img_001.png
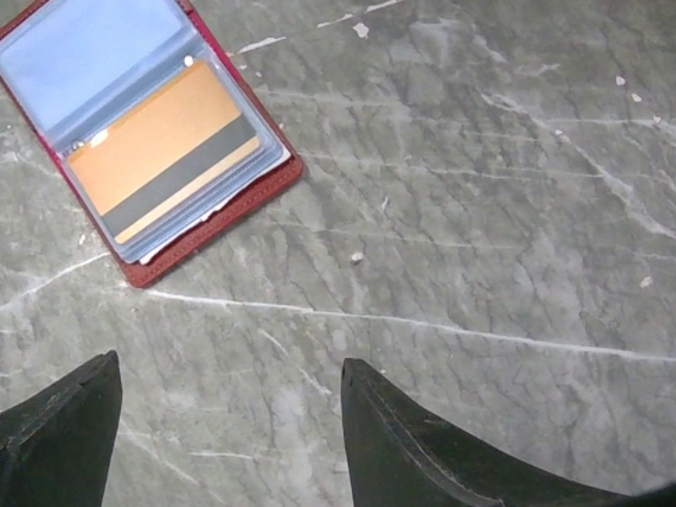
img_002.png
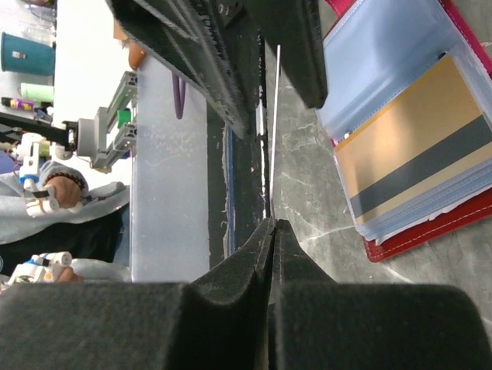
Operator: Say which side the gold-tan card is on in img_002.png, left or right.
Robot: Right
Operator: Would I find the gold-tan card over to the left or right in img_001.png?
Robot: Left
